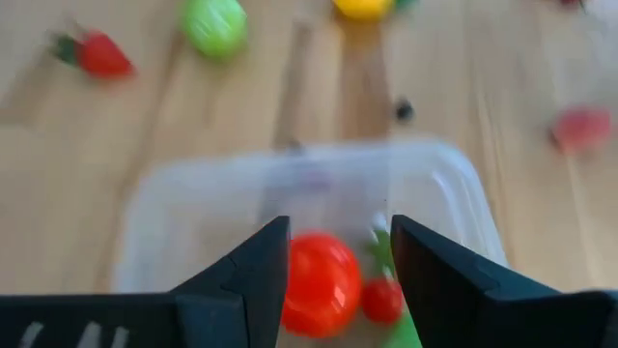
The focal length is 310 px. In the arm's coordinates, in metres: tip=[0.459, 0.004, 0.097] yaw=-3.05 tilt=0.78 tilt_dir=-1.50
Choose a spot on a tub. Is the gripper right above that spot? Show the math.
Tub: at (309, 193)
Spot straight below the gripper: (331, 256)
Gap right in the image ≈ -0.011 m
Gap up in the image ≈ 0.050 m
Image right, in the arm's axes = (cos(yaw), sin(yaw)) = (cos(-3.05), sin(-3.05)) = (-0.996, -0.091)
Image up, in the arm's axes = (-sin(yaw), cos(yaw)) = (0.091, -0.996)
Move = gap right * image right + gap up * image up = -0.011 * (-0.996, -0.091) + 0.050 * (0.091, -0.996) = (0.016, -0.049) m
New position = tip + move = (0.459, 0.004) + (0.016, -0.049) = (0.475, -0.045) m
Length of the move = sqrt(0.016^2 + (-0.049)^2) = 0.052 m
Lined up (within 0.02 m)? 0.052 >= 0.02, so no
